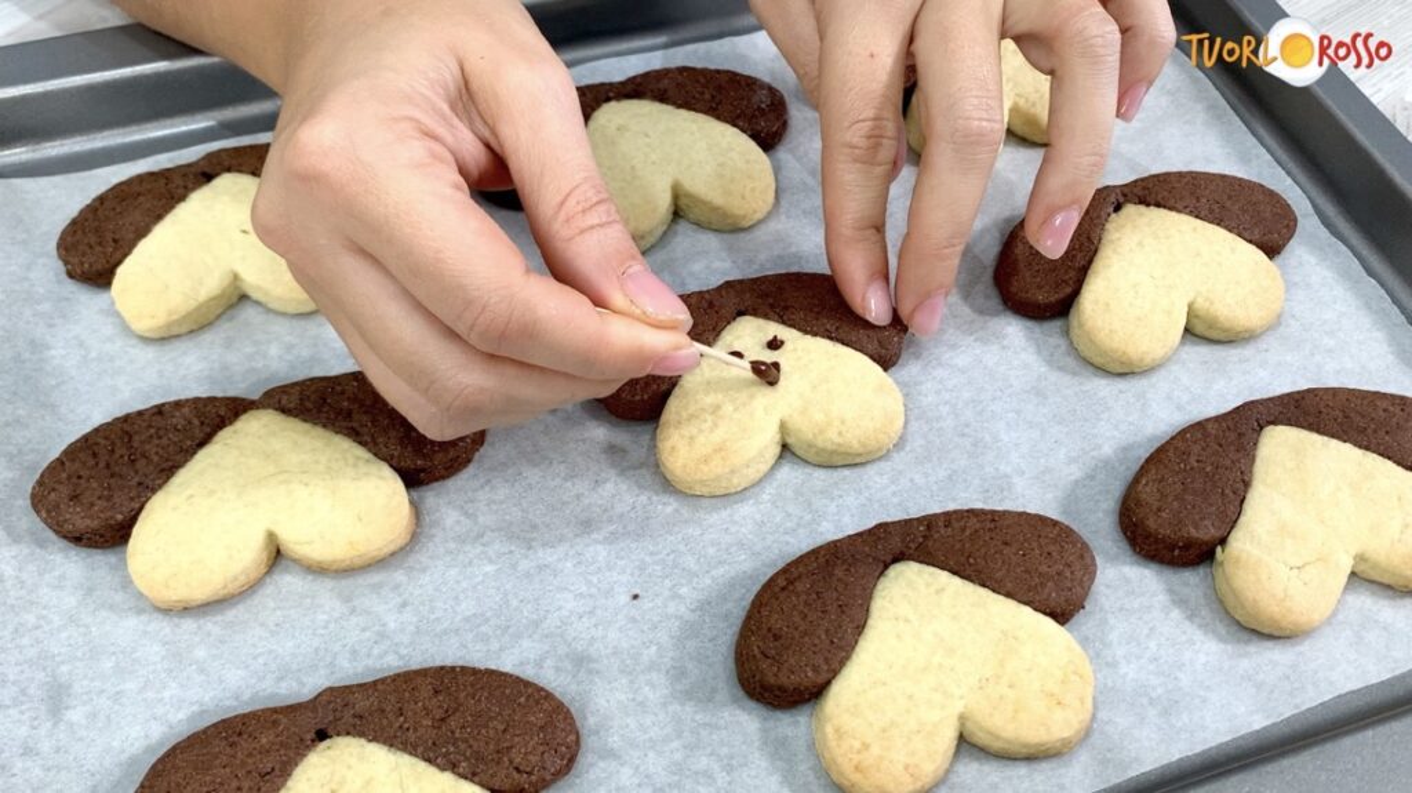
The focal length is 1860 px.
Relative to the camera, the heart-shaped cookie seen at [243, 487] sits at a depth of 33.5 cm.
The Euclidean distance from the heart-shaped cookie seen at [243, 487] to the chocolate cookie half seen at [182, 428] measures 1.9 cm.
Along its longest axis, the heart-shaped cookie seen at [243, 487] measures 7.9 cm.
